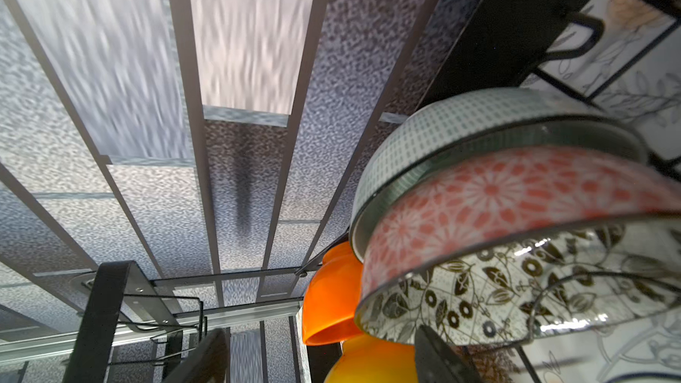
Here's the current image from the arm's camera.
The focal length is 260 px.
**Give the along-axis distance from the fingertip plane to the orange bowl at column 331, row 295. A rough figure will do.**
Approximately 0.07 metres.

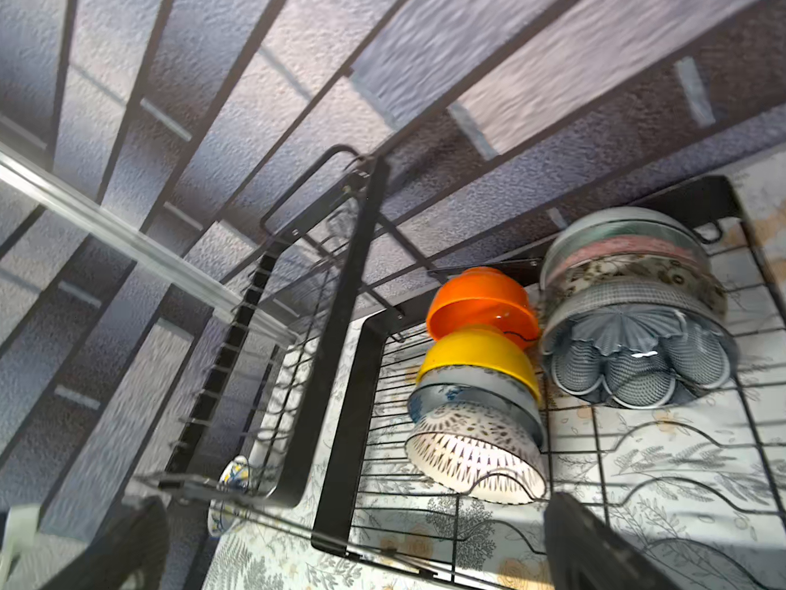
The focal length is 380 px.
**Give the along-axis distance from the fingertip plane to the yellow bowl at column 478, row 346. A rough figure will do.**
Approximately 0.22 metres.

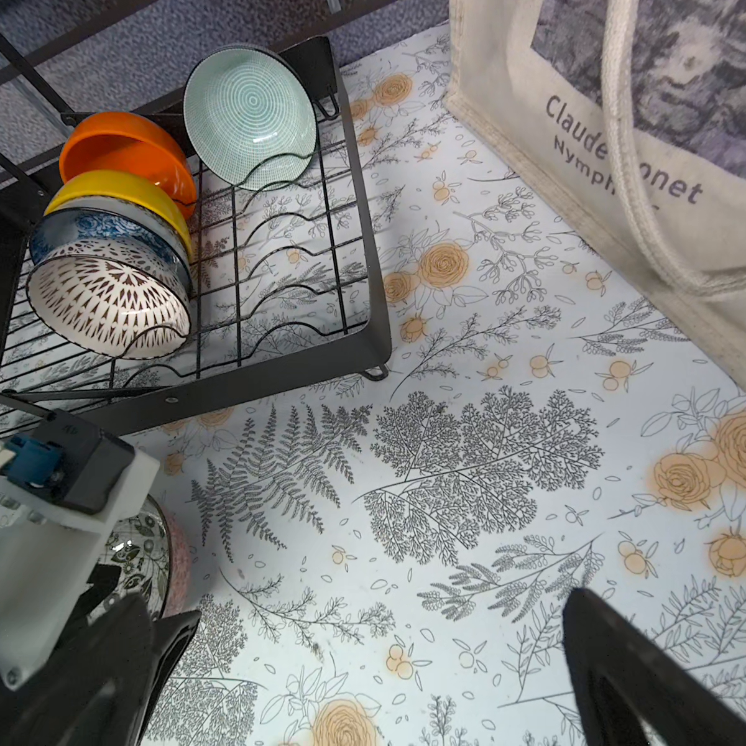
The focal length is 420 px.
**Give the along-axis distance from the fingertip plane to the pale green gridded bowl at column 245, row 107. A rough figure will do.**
Approximately 0.37 metres.

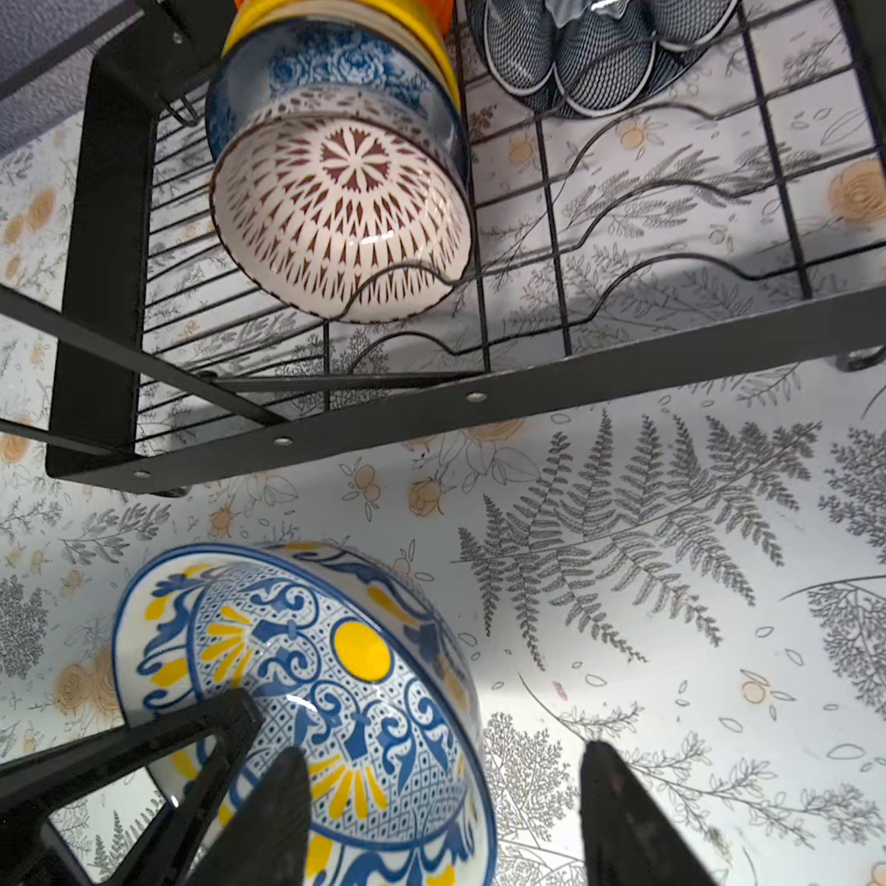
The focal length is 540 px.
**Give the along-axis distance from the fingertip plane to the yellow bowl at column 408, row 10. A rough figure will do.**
Approximately 0.21 metres.

